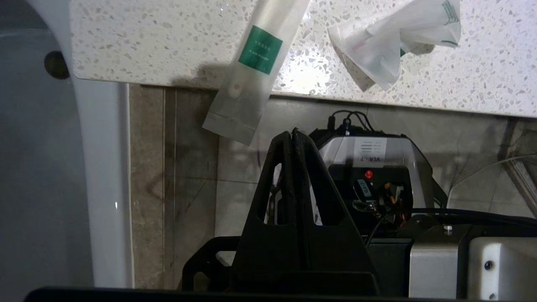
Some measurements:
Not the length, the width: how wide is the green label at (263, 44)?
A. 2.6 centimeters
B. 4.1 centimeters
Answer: A. 2.6 centimeters
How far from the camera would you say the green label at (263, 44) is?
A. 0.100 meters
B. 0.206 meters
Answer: B. 0.206 meters
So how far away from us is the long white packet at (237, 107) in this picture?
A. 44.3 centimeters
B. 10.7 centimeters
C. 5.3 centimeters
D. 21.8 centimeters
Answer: D. 21.8 centimeters
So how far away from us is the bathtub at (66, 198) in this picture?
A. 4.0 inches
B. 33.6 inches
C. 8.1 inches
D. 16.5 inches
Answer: B. 33.6 inches
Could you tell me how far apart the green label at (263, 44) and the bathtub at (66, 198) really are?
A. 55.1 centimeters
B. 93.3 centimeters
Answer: B. 93.3 centimeters
